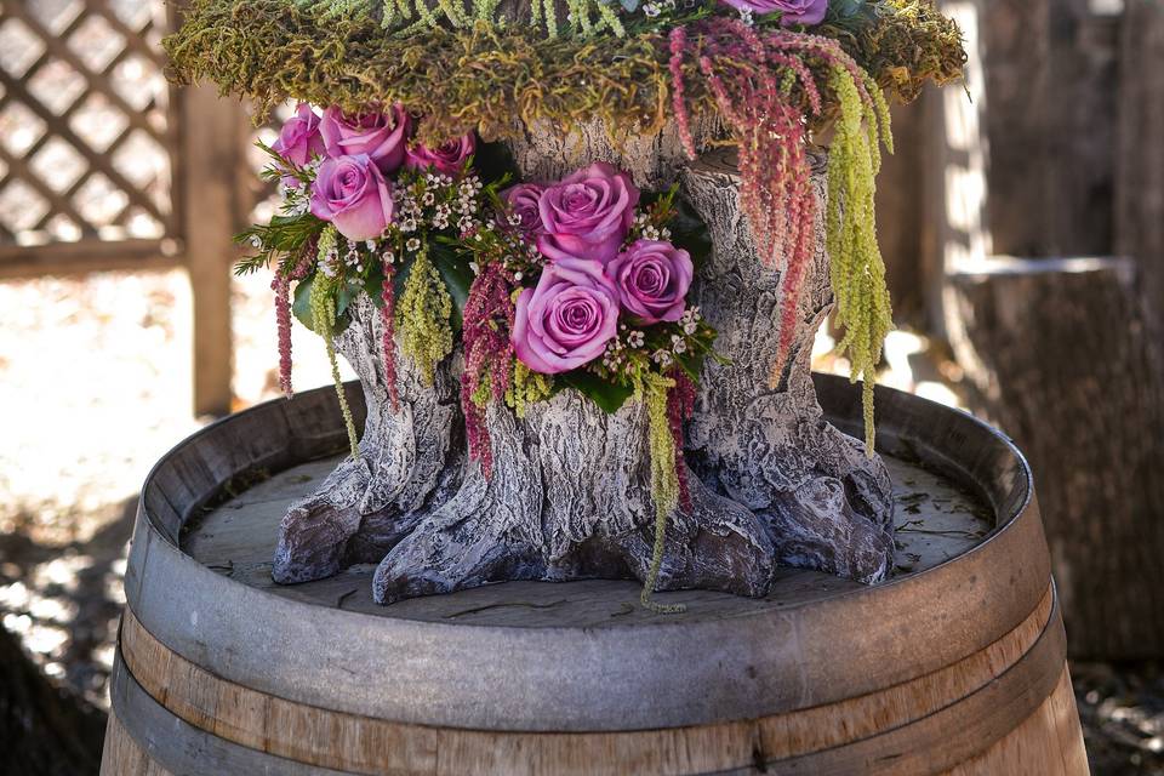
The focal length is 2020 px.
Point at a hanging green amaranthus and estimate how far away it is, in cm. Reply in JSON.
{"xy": [856, 232], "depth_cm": 131.5}
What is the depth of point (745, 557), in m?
1.369
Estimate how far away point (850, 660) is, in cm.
124.9
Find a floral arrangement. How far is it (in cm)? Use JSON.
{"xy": [489, 274], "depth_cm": 133.5}
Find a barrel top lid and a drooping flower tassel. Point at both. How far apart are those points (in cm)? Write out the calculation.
Barrel top lid: pixel (583, 623), depth ≈ 132.5 cm
Drooping flower tassel: pixel (658, 480), depth ≈ 137.4 cm
Gap in the image plane ≈ 10.5 cm
Depth gap = 137.4 - 132.5 = 4.9 cm
Distance = √(gap in the image plane² + depth gap²) = √(10.5² + 4.9²) = 11.6 cm
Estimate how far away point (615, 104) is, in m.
1.251
